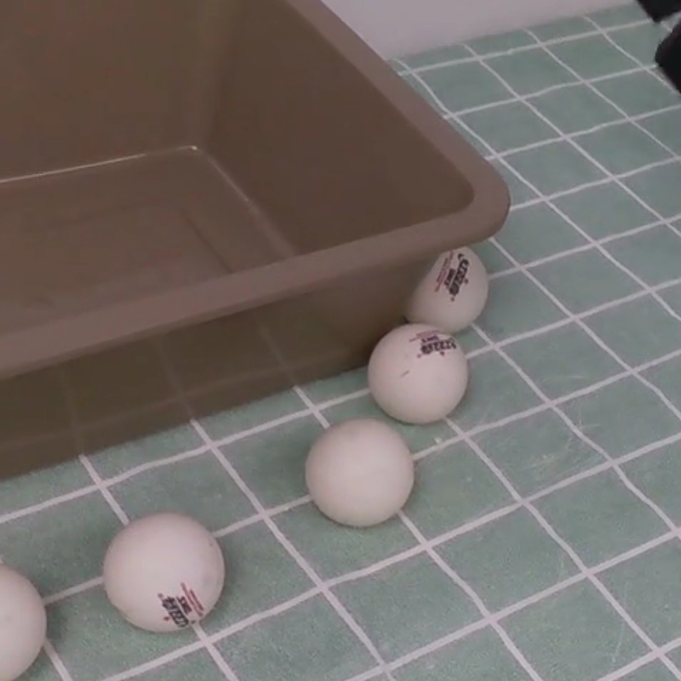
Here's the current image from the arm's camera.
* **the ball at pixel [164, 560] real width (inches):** 1.6
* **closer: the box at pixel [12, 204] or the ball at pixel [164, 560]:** ball
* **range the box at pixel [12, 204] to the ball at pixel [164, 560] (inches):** 9.6
